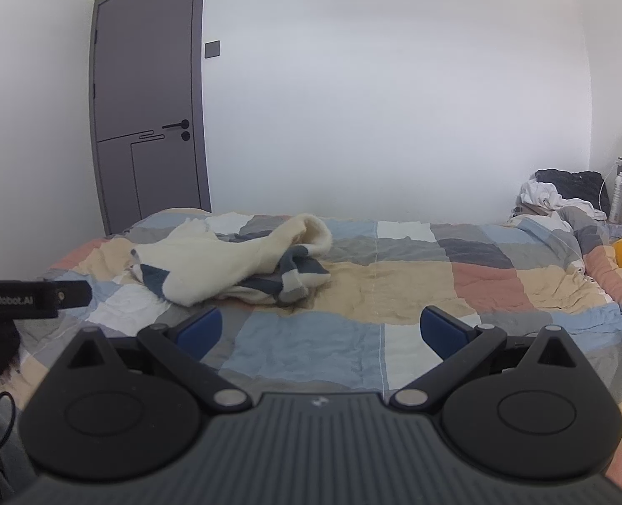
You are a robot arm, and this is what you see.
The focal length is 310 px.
How much distance separates the camera from point column 311, row 307?
Answer: 56.0 cm from the camera.
Which lies at a shorter distance from the camera: point column 531, row 153 or point column 543, row 289?
Answer: Point column 543, row 289 is closest.
Estimate the true distance between point column 78, row 252 and point column 143, row 474.
Answer: Estimated: 105.3 cm.
How far are point column 266, row 111 and point column 311, row 307 from each other?
Answer: Approximately 115.9 cm.
Could you figure out which of point column 78, row 252 and point column 266, row 111 is farther away?
Answer: I'd go with point column 266, row 111.
Straight-line distance, point column 531, row 153 to point column 543, row 289?
Answer: I get 100.2 cm.
How far into the scene is point column 390, row 19, counting from the camera?
Answer: Somewhere near 107.1 cm.
